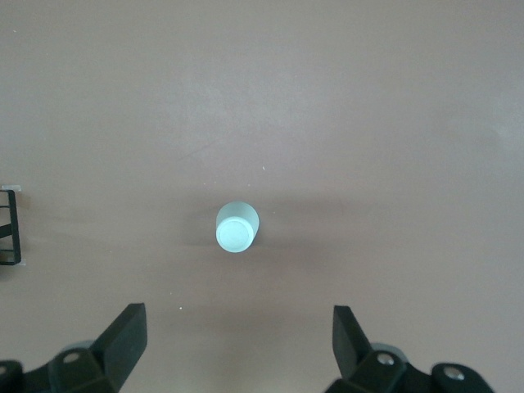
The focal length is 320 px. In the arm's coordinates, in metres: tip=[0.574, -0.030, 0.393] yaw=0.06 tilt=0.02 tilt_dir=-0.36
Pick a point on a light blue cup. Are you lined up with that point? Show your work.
Light blue cup: pixel (237, 219)
Where the gripper would land: (250, 203)
Offset right in the image ≈ -0.019 m
Offset up in the image ≈ -0.010 m
Image right, in the arm's axes = (cos(yaw), sin(yaw)) = (cos(0.06), sin(0.06)) = (0.998, 0.060)
Image up, in the arm's axes = (-sin(yaw), cos(yaw)) = (-0.060, 0.998)
Move = offset right × image right + offset up × image up = -0.019 × (0.998, 0.060) + (-0.010) × (-0.060, 0.998) = (-0.018, -0.011) m
New position = tip + move = (0.574, -0.030) + (-0.018, -0.011) = (0.556, -0.041) m
Distance to move = √((-0.018)² + (-0.011)²) = 0.021 m
Lined up (within 0.02 m)? 0.021 ≥ 0.02, so no
